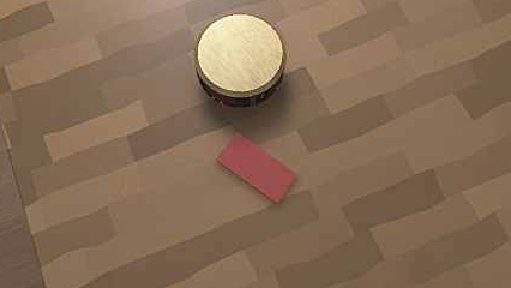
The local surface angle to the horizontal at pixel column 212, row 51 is 0°.
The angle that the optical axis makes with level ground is 75°.
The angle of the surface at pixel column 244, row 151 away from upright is 90°.
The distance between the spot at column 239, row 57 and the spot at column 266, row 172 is 0.107 m.
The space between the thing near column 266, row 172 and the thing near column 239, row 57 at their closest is 0.024 m.
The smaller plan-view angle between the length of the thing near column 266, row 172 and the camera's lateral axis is 35°.
